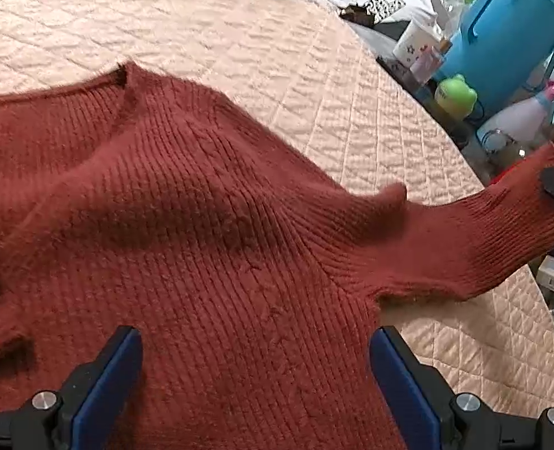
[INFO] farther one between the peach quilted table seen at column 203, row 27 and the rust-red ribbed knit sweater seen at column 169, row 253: the peach quilted table
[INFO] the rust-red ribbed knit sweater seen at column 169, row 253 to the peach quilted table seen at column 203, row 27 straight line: 229 mm
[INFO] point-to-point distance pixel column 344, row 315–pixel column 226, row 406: 69 mm
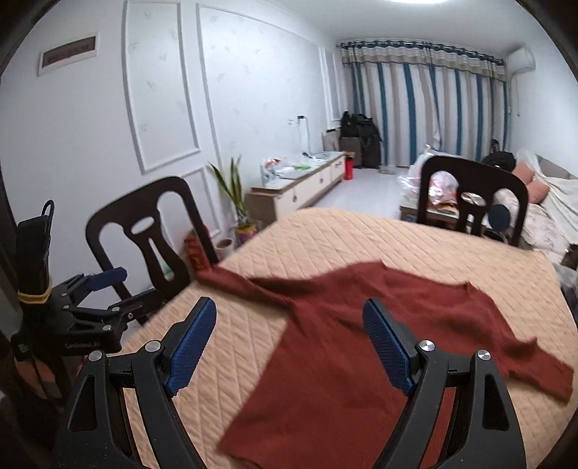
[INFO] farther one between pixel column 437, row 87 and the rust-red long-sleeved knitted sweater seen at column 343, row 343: pixel column 437, row 87
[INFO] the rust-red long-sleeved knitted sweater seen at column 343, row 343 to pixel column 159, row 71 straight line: 1650 mm
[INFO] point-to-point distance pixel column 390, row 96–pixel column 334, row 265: 3952 mm
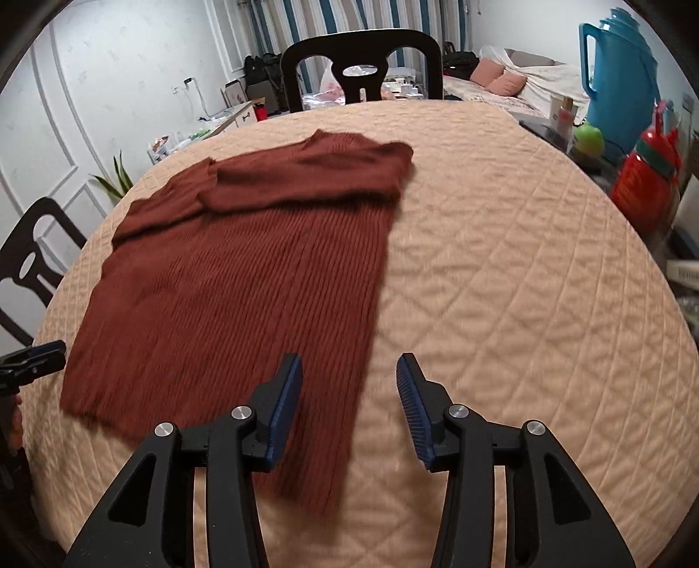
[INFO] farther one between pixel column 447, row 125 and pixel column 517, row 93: pixel column 517, row 93
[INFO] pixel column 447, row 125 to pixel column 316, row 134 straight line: 197 mm
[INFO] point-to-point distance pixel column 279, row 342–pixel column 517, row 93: 2769 mm
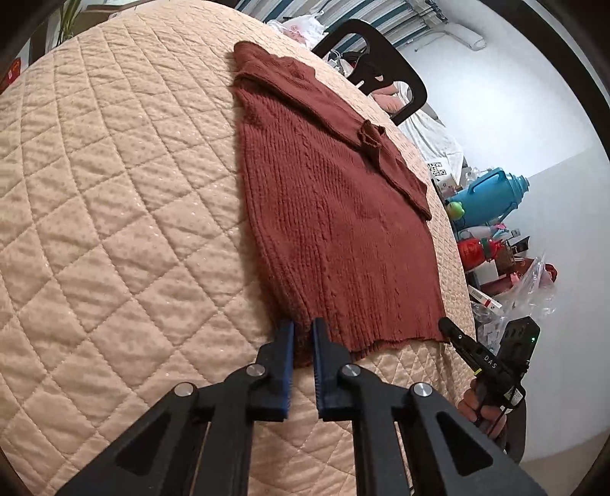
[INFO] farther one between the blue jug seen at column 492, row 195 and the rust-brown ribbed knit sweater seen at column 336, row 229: the blue jug
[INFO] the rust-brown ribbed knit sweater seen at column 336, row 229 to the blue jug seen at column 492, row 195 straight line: 805 mm
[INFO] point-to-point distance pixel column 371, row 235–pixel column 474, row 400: 256 mm
